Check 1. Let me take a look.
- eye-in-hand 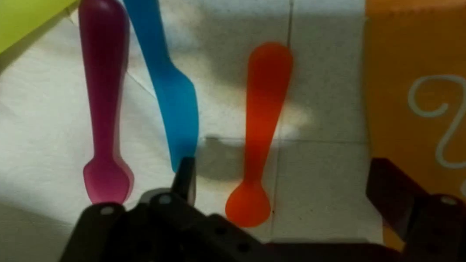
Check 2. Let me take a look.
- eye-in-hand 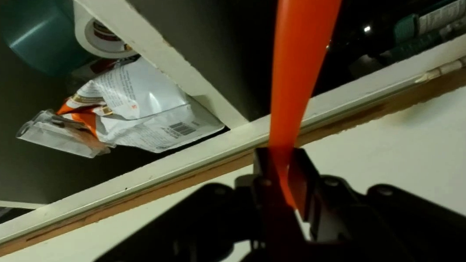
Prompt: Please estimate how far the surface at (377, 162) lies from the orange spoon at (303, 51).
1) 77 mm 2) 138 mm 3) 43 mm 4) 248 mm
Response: 4)

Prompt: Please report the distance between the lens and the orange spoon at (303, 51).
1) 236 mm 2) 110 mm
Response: 2)

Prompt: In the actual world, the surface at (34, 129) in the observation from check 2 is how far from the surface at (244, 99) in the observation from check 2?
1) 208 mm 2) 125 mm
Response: 1)

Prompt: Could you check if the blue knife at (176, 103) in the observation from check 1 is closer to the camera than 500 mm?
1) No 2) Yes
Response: 2)

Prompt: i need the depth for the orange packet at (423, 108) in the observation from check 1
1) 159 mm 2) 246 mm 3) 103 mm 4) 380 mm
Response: 1)

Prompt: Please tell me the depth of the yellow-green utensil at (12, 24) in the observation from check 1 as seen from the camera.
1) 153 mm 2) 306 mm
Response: 1)

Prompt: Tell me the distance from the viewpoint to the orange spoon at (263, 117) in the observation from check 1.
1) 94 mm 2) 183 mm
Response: 2)

